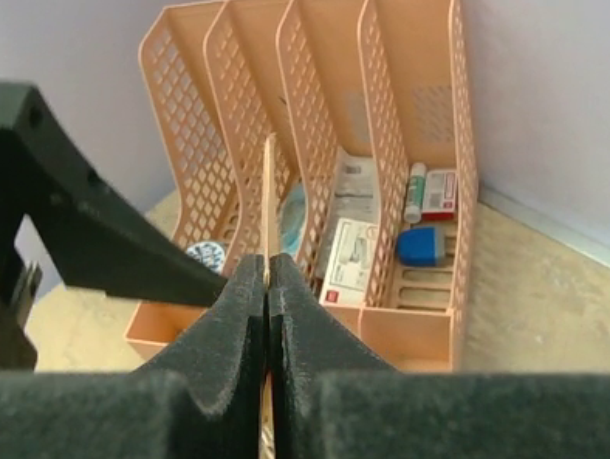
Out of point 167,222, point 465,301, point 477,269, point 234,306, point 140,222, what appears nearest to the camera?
point 234,306

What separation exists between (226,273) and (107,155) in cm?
30.1

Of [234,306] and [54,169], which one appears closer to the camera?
[234,306]

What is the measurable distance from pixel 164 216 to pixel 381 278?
366 mm

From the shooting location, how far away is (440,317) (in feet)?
1.805

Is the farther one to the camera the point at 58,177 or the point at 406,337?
the point at 406,337

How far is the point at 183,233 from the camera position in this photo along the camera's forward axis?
72.3 cm

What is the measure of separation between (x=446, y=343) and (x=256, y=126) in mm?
328

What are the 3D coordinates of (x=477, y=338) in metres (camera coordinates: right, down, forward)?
(0.172, 0.109, 0.625)

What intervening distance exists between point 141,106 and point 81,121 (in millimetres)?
88

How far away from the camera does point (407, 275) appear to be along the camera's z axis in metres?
0.689

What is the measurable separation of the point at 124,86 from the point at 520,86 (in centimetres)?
50.2

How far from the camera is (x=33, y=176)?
18.9cm

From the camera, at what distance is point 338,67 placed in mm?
673

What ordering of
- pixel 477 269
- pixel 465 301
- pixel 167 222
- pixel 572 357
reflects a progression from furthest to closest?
1. pixel 167 222
2. pixel 477 269
3. pixel 465 301
4. pixel 572 357

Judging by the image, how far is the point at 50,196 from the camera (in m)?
0.197

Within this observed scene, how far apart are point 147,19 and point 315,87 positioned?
27.2cm

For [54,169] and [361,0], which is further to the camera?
[361,0]

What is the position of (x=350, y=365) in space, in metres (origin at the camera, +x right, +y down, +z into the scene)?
(0.006, 0.018, 0.082)

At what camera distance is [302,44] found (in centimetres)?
63.3

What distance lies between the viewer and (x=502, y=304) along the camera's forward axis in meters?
0.640

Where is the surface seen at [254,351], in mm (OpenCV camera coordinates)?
(-7, 18, 90)

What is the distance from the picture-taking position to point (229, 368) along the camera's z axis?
0.264 feet
